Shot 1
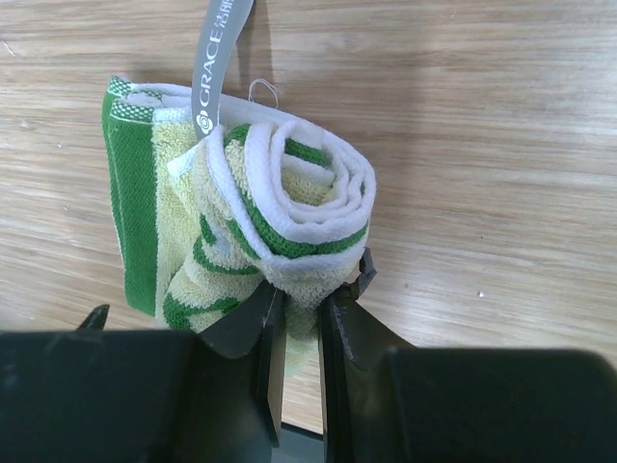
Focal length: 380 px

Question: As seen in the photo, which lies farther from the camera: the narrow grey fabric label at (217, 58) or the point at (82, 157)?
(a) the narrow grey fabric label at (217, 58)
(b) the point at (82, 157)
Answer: (b) the point at (82, 157)

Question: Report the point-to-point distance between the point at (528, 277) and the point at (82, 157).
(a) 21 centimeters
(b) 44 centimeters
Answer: (a) 21 centimeters

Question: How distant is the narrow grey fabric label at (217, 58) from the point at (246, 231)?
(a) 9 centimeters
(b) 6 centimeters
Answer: (b) 6 centimeters

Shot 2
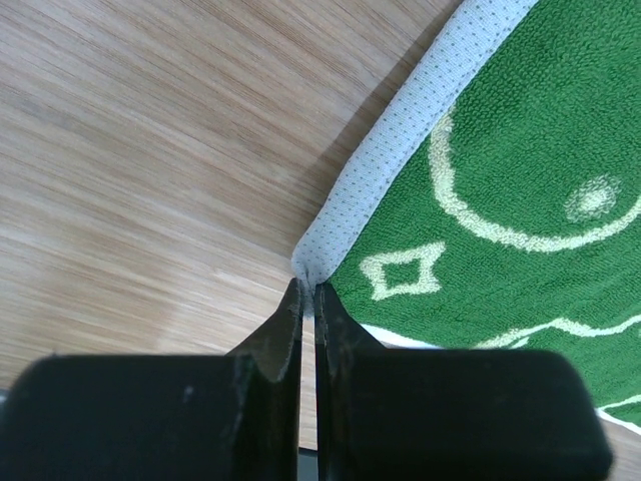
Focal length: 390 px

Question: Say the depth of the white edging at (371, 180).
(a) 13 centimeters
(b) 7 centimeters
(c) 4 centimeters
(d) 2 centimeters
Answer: (a) 13 centimeters

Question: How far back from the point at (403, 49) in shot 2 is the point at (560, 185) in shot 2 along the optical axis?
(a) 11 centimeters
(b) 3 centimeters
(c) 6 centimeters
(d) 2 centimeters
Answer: (b) 3 centimeters

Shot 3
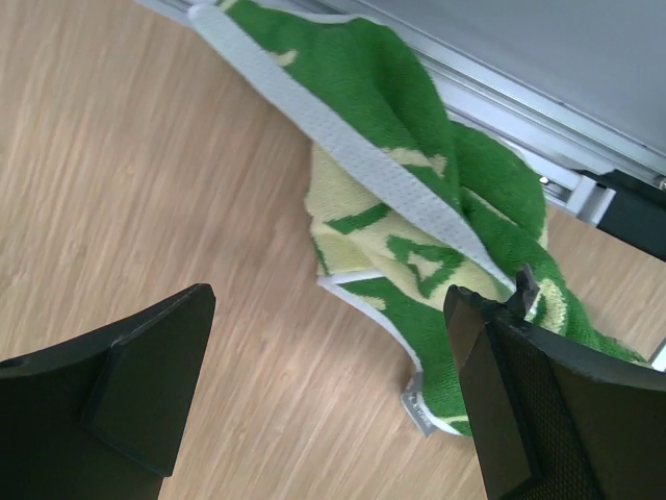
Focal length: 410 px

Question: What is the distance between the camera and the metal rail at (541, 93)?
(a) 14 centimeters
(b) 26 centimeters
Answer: (b) 26 centimeters

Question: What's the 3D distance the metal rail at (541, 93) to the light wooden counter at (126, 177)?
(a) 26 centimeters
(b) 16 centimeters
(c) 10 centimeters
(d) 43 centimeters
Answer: (a) 26 centimeters

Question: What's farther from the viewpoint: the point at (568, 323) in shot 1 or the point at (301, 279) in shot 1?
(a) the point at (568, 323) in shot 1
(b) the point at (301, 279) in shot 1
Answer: (a) the point at (568, 323) in shot 1

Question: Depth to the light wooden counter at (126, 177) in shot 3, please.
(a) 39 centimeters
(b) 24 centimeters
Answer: (b) 24 centimeters

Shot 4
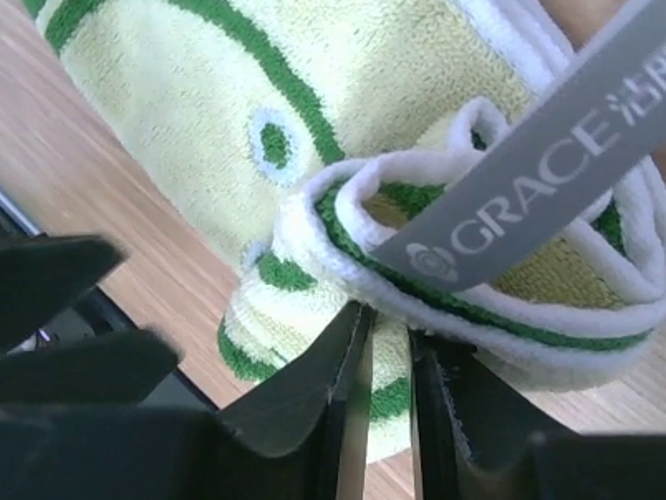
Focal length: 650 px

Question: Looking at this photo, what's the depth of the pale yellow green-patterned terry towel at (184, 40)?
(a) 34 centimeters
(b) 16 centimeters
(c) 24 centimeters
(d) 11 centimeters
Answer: (b) 16 centimeters

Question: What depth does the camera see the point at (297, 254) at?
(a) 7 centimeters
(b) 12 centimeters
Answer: (b) 12 centimeters

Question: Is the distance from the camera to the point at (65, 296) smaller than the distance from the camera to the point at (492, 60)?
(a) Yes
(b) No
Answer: (b) No

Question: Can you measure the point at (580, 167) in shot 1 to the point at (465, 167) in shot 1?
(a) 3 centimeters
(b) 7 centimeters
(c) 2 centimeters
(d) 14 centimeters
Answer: (a) 3 centimeters

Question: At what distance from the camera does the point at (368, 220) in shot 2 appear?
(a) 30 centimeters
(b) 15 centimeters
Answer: (b) 15 centimeters

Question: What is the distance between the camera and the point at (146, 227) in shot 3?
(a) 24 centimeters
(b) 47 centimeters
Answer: (a) 24 centimeters

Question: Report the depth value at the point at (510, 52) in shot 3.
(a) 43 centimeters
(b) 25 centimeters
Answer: (b) 25 centimeters

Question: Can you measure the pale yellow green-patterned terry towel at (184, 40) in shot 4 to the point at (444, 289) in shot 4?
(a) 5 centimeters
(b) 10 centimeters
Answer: (b) 10 centimeters

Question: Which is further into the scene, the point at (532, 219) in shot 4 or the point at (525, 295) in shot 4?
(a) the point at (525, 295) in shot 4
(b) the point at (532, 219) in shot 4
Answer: (a) the point at (525, 295) in shot 4

